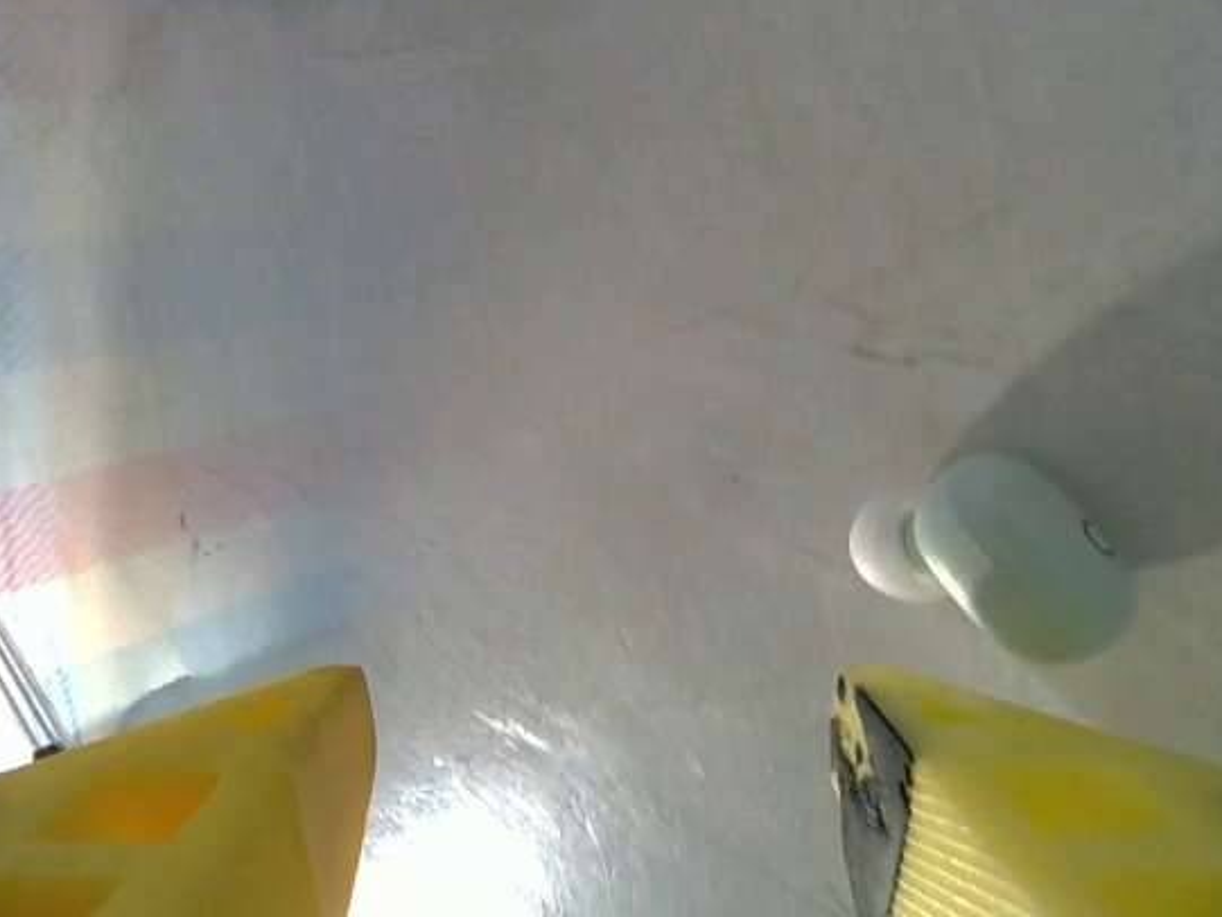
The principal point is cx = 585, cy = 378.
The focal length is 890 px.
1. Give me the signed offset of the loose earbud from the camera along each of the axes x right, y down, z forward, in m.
(0.043, 0.019, 0.093)
